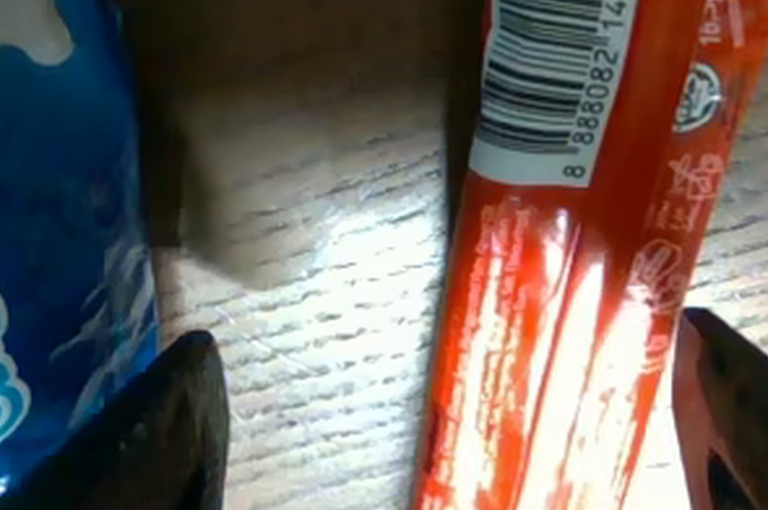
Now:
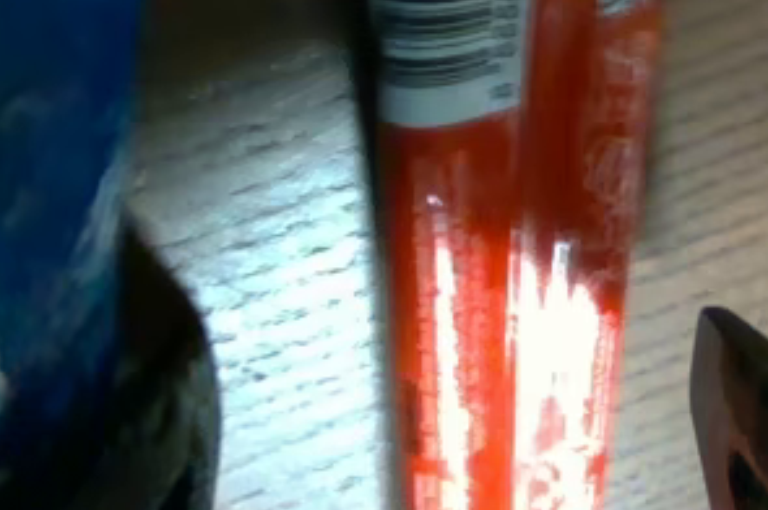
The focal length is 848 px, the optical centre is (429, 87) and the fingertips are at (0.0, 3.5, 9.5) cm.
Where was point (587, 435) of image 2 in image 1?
out of view
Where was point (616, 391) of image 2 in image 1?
[627, 482]
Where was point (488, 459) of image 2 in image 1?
[493, 499]
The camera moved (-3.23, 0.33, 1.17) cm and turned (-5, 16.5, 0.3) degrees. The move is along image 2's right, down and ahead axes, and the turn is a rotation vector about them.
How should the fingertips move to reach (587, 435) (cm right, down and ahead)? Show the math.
Same point in image 1: out of view, so can't triangulate
Depth ≈ 10.4 cm
Right of the camera = (x − centre x) × depth ÷ focal length = (587 − 429) × 10.4 ÷ 848 = 1.9 cm
Down from the camera = (y − centre y) × depth ÷ focal length = (435 − 87) × 10.4 ÷ 848 = 4.3 cm
From the fingertips = (right, down, depth) − fingertips = (1.9, 4.3, 10.4) − (0.0, 3.5, 9.5) = (1.9, 0.8, 0.9) cm
Would the fingertips close on that exact spot? maybe
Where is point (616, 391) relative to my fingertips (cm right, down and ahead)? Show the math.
Same point in image 1: (627, 482)
Lens distortion: small
Corrected for the turn = (627, 482) rotated by (5, -16.5, -0.3) degrees = (378, 386)
Shift in x = 378 − 616 = -238 px
Pixels from centre = 378 − 429 = -51 px
Depth = (focal length × move right − pixels from centre × move ahead) ÷ shift = (848 × (-3.23) − (-51) × 1.17) ÷ (-238) = (-2739.04 − (-59.67)) ÷ (-238) = -2679.37 ÷ (-238) = 11.3 cm
Right of the camera = (x − centre x) × depth ÷ focal length = (616 − 429) × 11.3 ÷ 848 = 2.5 cm
Down from the camera = (y − centre y) × depth ÷ focal length = (391 − 87) × 11.3 ÷ 848 = 4.1 cm
From the fingertips = (right, down, depth) − fingertips = (2.5, 4.1, 11.3) − (0.0, 3.5, 9.5) = (2.5, 0.6, 1.8) cm
Would the fingertips close on that exact spot? maybe
